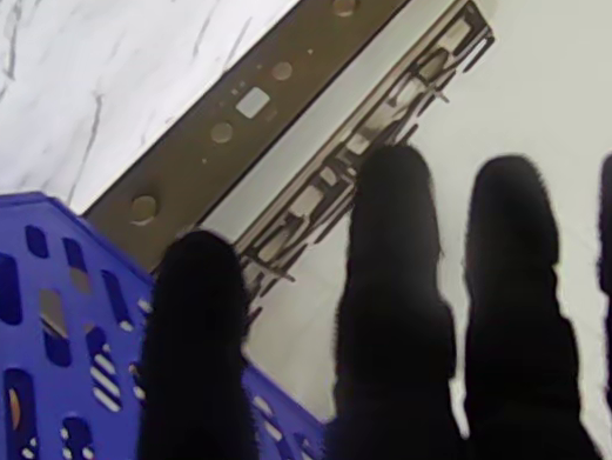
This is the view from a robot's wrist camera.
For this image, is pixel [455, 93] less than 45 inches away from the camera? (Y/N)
Y
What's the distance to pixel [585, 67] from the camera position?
20.1 inches
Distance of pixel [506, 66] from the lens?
20.3 inches
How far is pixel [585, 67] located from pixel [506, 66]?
2.7 inches
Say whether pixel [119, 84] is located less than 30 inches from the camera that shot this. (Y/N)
Y
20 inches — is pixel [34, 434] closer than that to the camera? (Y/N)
Y
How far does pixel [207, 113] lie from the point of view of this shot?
19.7 inches
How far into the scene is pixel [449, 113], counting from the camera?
20.1 inches
